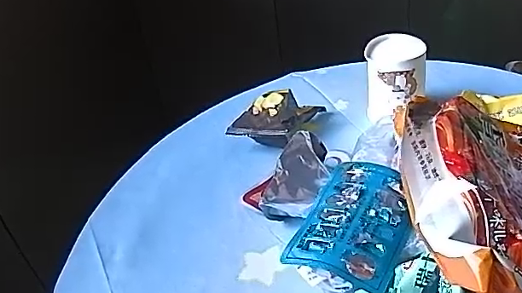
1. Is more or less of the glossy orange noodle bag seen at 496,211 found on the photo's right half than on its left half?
More
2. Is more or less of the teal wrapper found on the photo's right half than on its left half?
More
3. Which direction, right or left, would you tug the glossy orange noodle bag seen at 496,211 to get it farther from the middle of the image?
Right
